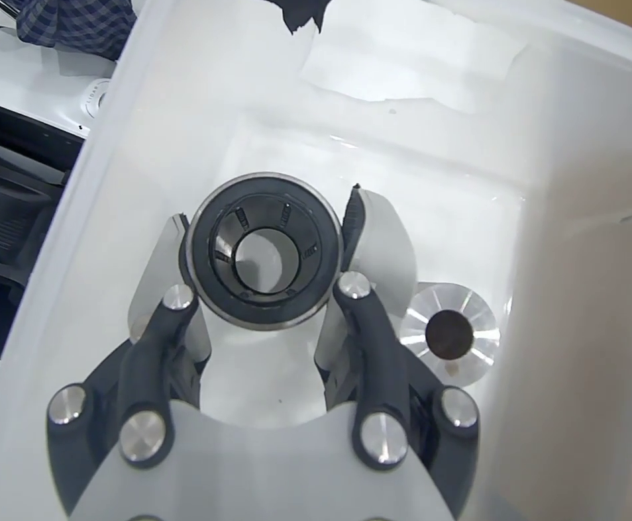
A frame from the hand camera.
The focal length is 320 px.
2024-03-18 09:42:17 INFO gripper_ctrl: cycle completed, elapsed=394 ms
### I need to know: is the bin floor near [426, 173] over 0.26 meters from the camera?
no

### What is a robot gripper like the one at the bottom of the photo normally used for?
It is used for grasping and moving objects.

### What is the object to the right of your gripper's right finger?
A round silver metal part with a central hole

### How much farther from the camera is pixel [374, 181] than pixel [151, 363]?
about 0.106 meters

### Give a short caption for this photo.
Gripper holding a ring-shaped metal part

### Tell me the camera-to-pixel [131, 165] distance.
about 0.092 meters

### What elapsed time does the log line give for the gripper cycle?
The log line gives an elapsed time of 394 ms.

